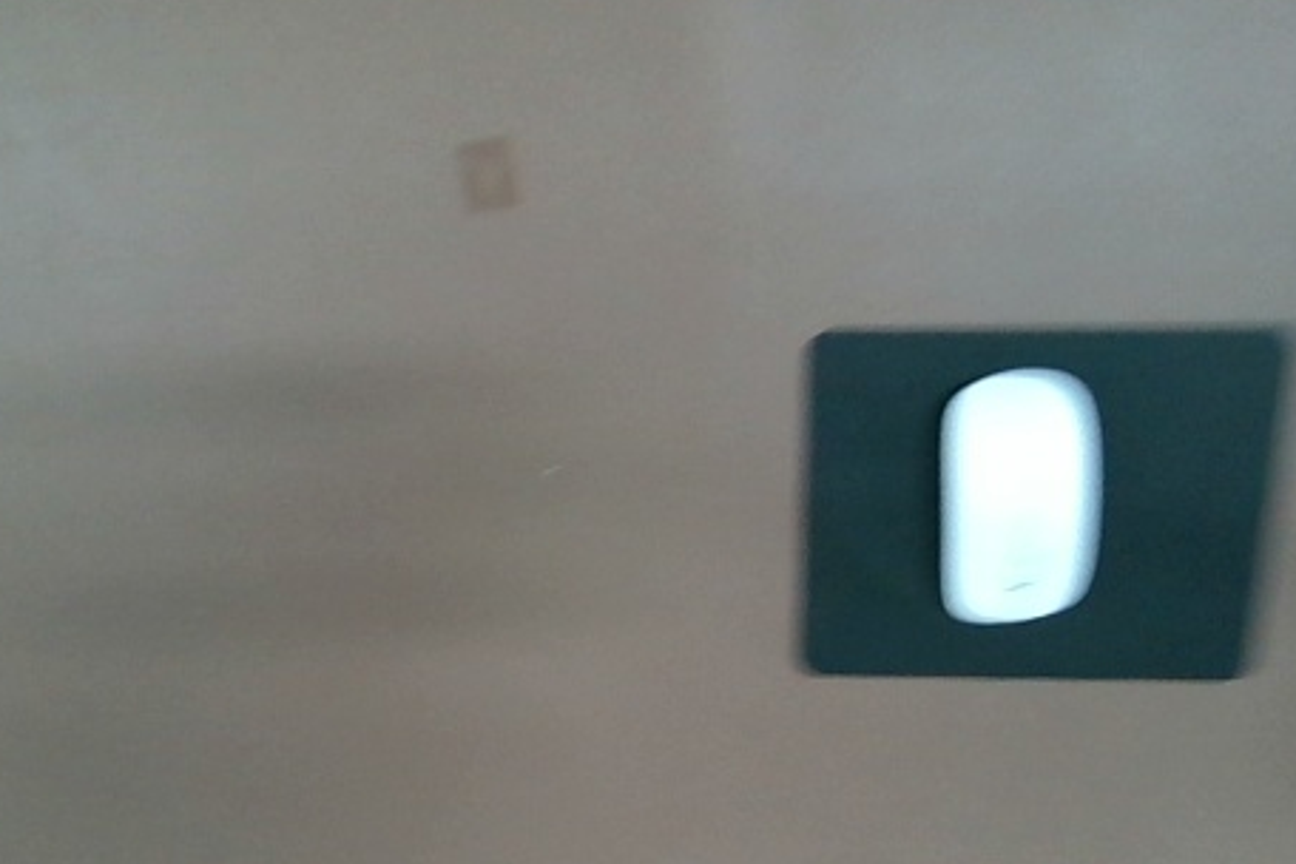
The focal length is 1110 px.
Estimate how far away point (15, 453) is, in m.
0.531
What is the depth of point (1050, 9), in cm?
43.7
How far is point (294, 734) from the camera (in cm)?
55.8
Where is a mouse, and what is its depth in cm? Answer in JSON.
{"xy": [1018, 493], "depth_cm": 48.5}
